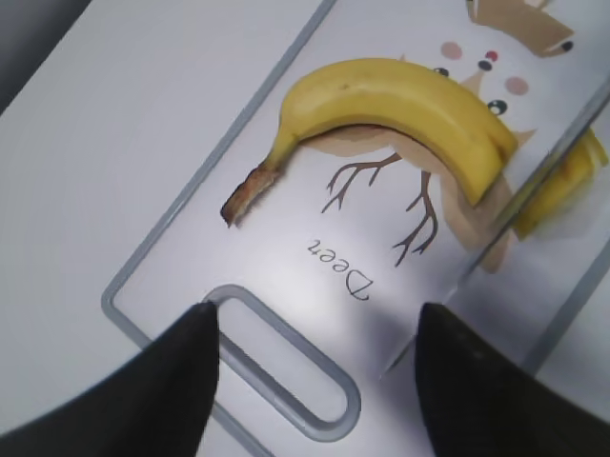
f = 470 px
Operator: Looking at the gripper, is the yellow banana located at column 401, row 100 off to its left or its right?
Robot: Right
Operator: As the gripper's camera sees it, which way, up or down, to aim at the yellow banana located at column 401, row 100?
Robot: Up
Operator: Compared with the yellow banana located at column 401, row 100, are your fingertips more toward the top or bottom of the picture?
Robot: Bottom
